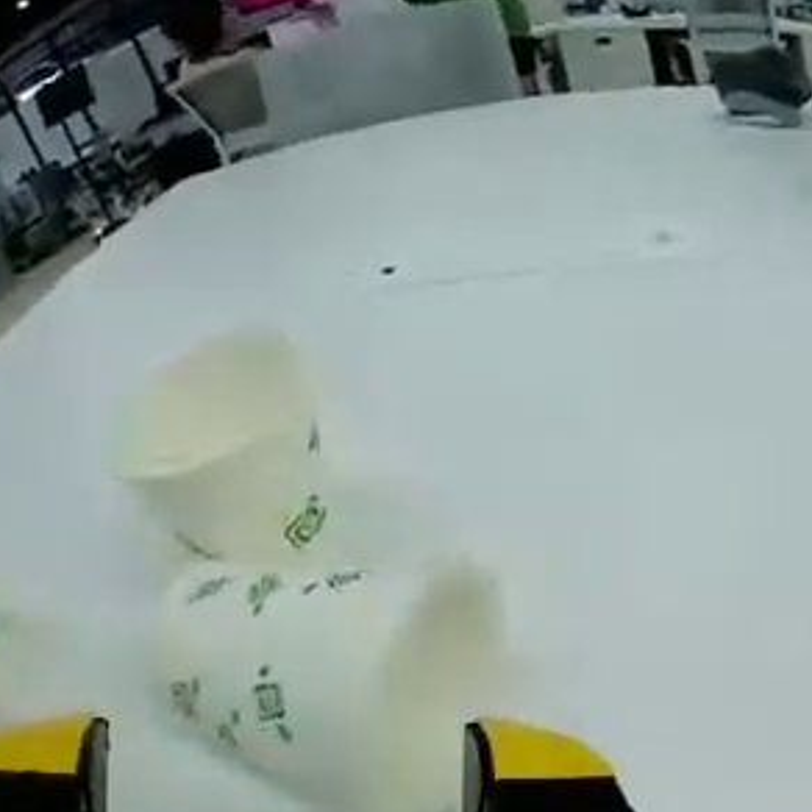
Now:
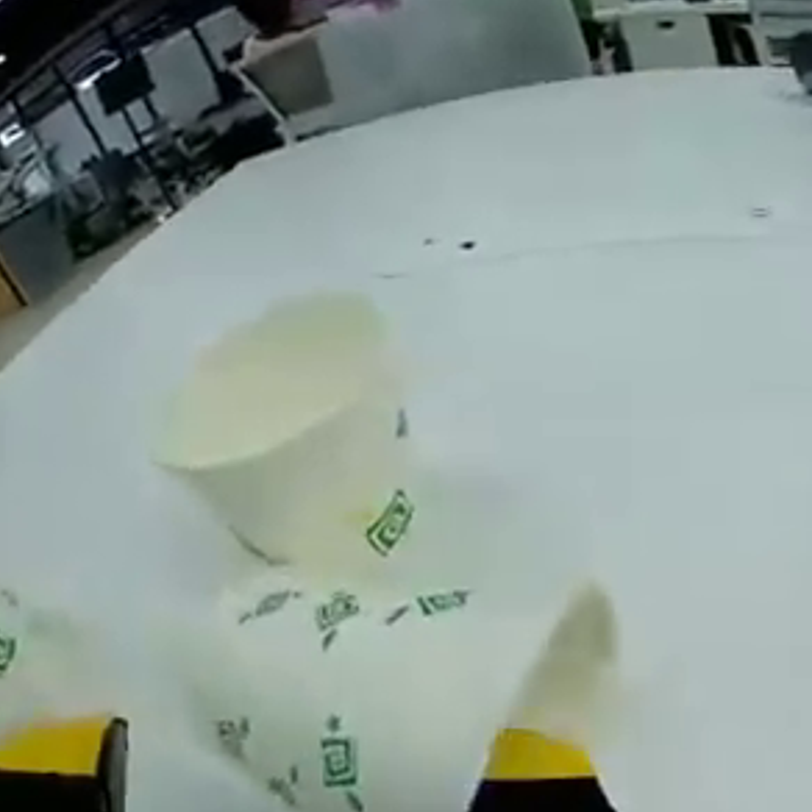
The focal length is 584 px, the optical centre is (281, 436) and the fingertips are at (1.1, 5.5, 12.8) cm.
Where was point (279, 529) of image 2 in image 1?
[213, 529]
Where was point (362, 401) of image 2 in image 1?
[284, 424]
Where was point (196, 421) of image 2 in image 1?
[141, 436]
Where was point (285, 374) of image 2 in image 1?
[219, 400]
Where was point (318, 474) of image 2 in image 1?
[244, 483]
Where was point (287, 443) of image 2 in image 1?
[222, 458]
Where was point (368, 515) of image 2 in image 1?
[287, 516]
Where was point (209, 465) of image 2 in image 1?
[155, 476]
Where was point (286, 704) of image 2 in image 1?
[226, 663]
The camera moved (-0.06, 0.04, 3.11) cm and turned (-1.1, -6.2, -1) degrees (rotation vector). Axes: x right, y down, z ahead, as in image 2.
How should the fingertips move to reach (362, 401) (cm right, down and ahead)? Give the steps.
Match in image 1: (284, 424)
Lens distortion: too large to triangulate
Depth ≈ 13.6 cm
Right of the camera = (x - centre x) · depth / focal length = (362 - 281) · 13.6 / 584 = 1.9 cm
Down from the camera = (y - centre y) · depth / focal length = (401 - 436) · 13.6 / 584 = -0.8 cm
Offset = (right, down, depth) - fingertips = (1.9, -0.8, 13.6) - (1.1, 5.5, 12.8) = (0.8, -6.3, 0.8) cm
Would the fingertips close on that exact spot? no
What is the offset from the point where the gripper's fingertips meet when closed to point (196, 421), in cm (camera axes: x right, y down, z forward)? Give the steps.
Match in image 1: (141, 436)
Lens distortion: too large to triangulate
Depth ≈ 15.7 cm
Right of the camera = (x - centre x) · depth / focal length = (196 - 281) · 15.7 / 584 = -2.3 cm
Down from the camera = (y - centre y) · depth / focal length = (421 - 436) · 15.7 / 584 = -0.4 cm
Offset = (right, down, depth) - fingertips = (-2.3, -0.4, 15.7) - (1.1, 5.5, 12.8) = (-3.4, -5.9, 2.9) cm
Would the fingertips close on that exact spot? no
